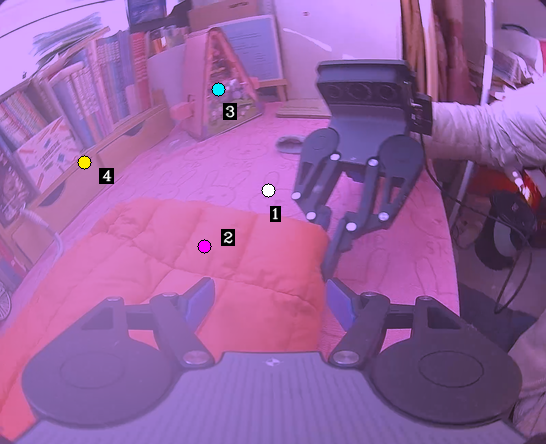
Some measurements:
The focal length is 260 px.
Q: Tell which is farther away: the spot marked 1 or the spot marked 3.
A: spot marked 3
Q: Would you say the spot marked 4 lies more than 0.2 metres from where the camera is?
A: yes
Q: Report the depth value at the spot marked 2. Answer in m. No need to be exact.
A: 0.19
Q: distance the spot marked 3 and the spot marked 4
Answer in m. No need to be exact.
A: 0.32
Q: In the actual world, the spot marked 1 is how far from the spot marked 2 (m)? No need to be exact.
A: 0.17
